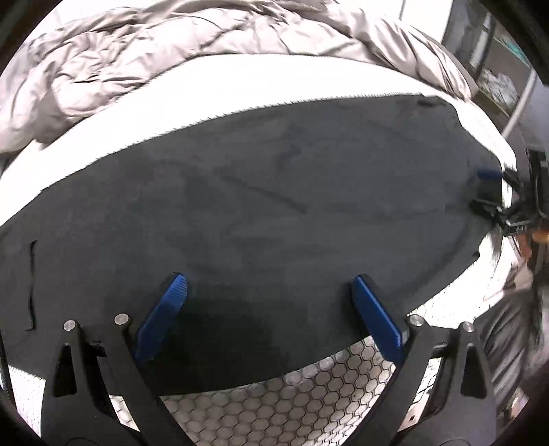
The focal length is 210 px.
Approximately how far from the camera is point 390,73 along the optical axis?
47.1cm

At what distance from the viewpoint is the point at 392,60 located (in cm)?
46.5

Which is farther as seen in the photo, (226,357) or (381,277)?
(381,277)

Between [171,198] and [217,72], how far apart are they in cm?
33.8

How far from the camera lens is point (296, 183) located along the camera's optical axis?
0.17 m

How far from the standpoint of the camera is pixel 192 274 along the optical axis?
130 mm

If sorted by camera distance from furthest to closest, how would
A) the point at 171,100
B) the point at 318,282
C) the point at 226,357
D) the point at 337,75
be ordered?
1. the point at 337,75
2. the point at 171,100
3. the point at 318,282
4. the point at 226,357

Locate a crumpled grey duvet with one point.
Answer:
(172, 41)

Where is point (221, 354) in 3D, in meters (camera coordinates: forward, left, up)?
(0.107, 0.029, -0.084)

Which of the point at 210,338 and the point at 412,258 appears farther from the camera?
the point at 412,258

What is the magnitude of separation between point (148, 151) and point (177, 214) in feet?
0.32

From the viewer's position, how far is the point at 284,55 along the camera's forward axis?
43.6cm

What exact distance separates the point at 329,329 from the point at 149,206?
6.51 inches

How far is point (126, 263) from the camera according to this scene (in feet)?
0.42

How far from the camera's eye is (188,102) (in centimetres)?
28.2

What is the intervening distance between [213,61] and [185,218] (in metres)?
0.45

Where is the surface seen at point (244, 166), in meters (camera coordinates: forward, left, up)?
(0.180, 0.022, 0.045)

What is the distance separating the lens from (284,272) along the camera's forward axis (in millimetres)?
133
